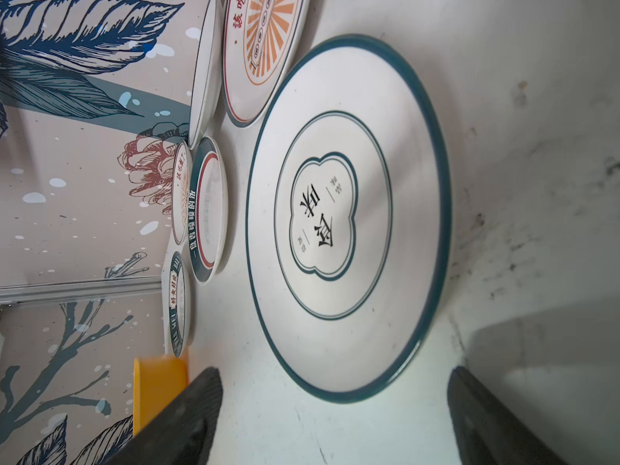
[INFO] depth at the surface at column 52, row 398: 0.705 metres
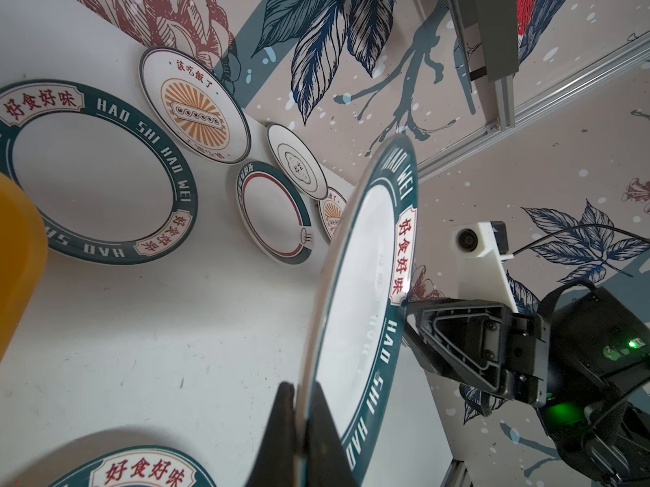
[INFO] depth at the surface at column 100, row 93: 0.258 metres
